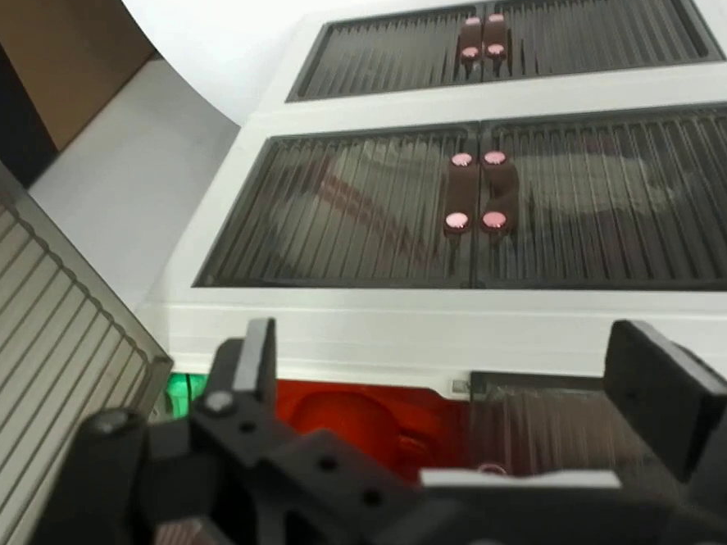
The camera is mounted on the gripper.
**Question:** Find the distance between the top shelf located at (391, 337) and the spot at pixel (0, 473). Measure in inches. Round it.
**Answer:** 9 inches.

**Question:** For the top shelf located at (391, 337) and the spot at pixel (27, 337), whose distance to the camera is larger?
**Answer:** The top shelf located at (391, 337).

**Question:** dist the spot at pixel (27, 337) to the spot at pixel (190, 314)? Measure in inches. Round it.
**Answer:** 4 inches.

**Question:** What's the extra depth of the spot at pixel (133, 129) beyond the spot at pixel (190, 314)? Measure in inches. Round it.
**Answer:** 38 inches.

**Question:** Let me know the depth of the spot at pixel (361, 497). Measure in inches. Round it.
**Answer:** 3 inches.

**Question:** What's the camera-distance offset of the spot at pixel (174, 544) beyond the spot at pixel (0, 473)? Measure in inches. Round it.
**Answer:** 7 inches.

